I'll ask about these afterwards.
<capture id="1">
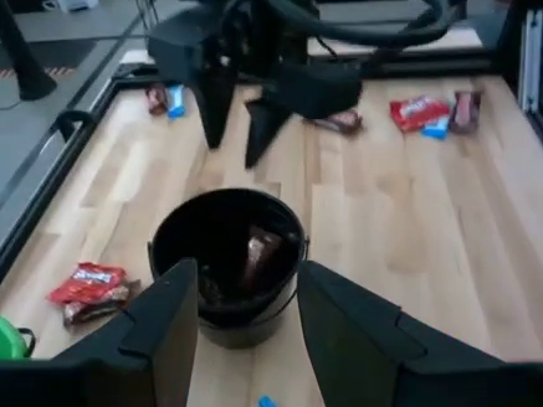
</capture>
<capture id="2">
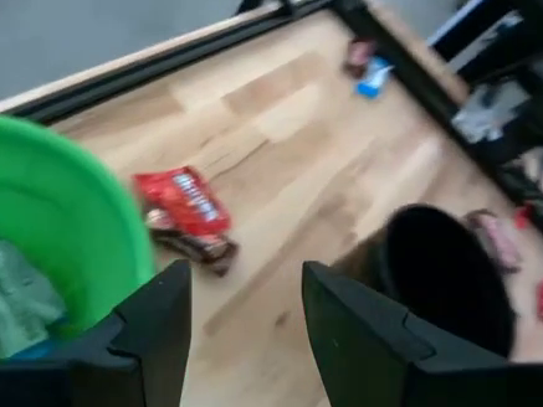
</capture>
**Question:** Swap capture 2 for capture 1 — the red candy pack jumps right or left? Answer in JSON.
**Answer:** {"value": "right"}

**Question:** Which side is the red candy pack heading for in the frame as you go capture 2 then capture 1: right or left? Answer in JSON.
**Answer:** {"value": "right"}

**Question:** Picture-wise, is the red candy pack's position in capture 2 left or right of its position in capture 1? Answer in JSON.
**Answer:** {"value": "left"}

